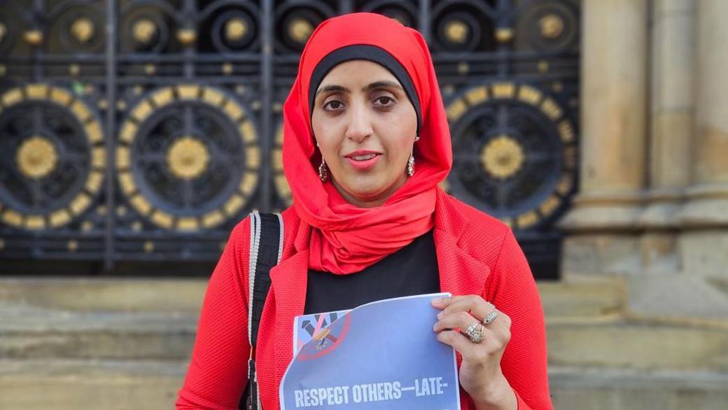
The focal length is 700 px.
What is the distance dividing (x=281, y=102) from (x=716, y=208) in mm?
2824

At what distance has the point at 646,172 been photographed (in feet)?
13.7

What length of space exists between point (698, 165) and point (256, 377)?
10.7ft

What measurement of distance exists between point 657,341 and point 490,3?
104 inches

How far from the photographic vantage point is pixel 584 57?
4.38m

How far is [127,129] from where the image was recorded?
191 inches

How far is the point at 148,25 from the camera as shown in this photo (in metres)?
4.94

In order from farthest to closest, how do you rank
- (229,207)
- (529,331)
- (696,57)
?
(229,207) → (696,57) → (529,331)

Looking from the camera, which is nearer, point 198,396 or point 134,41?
point 198,396

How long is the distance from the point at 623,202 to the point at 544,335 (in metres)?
2.98

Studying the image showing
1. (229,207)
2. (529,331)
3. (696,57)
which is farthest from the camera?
(229,207)

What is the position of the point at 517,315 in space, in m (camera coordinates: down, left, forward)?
(0.22, -0.30, 1.39)

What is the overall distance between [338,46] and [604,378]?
2.70 meters

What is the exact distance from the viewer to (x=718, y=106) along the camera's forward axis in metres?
3.75

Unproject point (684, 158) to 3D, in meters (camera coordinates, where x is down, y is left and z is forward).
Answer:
(-0.26, -1.81, 3.97)

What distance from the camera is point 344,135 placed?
137 cm

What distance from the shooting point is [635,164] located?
4.17 metres

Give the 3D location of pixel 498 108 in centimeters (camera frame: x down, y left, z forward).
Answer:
(-65, -91, 475)

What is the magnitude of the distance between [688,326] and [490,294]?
273 cm

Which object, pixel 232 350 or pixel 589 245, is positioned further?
pixel 589 245

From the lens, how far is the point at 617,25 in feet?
13.8

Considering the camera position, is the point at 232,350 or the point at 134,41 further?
the point at 134,41

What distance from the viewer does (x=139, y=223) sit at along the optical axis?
15.9ft
